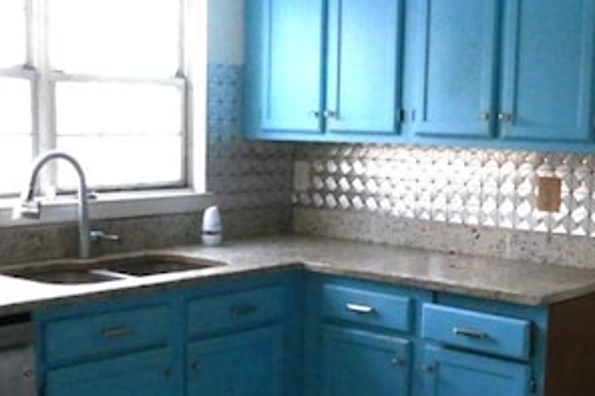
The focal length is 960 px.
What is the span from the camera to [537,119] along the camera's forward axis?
10.9 ft

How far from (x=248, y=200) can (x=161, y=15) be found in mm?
884

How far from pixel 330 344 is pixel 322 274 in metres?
0.27

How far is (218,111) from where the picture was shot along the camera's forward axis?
4199 millimetres

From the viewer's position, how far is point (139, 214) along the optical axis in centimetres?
389

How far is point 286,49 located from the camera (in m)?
4.10

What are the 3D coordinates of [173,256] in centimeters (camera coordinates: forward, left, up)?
(376, 48, -23)

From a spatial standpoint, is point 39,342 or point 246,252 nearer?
point 39,342

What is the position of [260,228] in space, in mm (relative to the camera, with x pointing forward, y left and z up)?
(4409, 169, -140)

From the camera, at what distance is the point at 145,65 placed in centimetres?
404

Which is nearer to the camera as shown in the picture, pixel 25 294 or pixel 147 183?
pixel 25 294

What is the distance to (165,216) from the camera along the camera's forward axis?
400 centimetres

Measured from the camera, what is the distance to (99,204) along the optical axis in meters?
3.74

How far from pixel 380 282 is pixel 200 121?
3.93 ft

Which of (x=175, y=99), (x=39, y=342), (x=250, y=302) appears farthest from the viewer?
(x=175, y=99)

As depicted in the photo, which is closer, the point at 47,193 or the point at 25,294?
the point at 25,294

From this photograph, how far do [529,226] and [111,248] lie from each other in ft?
5.32

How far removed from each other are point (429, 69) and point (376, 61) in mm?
253

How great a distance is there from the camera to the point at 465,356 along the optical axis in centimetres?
321

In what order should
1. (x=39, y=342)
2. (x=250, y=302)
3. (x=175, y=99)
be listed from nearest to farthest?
(x=39, y=342) → (x=250, y=302) → (x=175, y=99)

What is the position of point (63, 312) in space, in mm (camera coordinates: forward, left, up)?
(2877, 699, -343)

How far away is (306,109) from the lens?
159 inches

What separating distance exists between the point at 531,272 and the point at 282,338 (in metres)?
0.96
